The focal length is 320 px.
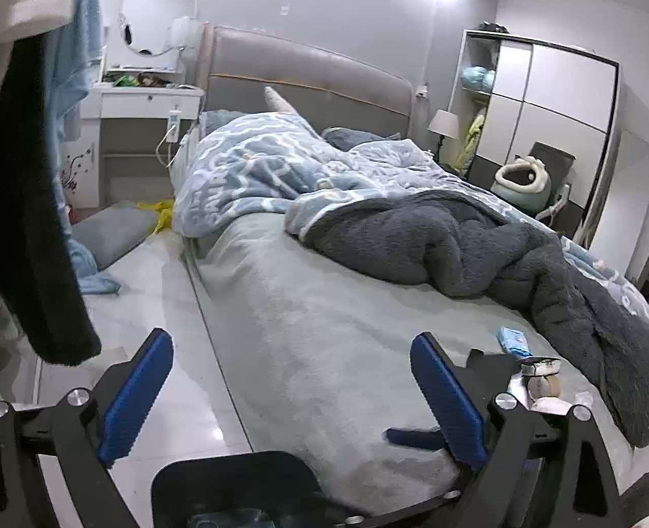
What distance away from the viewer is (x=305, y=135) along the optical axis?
1.067 m

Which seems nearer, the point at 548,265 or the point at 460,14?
the point at 548,265

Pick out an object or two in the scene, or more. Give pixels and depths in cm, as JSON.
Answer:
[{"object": "bed", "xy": [318, 317], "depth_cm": 44.4}, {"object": "small blue packet", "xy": [513, 340], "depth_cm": 43.8}]

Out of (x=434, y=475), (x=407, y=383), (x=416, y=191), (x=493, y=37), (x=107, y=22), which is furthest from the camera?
(x=493, y=37)

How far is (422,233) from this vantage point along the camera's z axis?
50.8 centimetres

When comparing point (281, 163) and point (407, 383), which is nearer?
point (407, 383)

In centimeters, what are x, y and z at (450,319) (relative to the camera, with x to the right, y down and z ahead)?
(21.1, 9.2, 48.9)

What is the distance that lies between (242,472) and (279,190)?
602 millimetres

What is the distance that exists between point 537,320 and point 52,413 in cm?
69.1

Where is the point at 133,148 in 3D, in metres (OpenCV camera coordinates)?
(-1.017, -0.617, 1.380)

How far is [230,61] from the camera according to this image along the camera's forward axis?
1331 millimetres

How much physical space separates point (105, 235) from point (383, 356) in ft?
3.920

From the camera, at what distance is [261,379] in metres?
0.494

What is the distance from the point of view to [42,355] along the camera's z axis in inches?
13.29

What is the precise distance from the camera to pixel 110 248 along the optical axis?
3.393 ft

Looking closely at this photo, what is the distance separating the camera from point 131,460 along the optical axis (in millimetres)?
489

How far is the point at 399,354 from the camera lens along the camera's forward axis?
1.294 feet

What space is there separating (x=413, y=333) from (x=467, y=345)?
0.094 meters
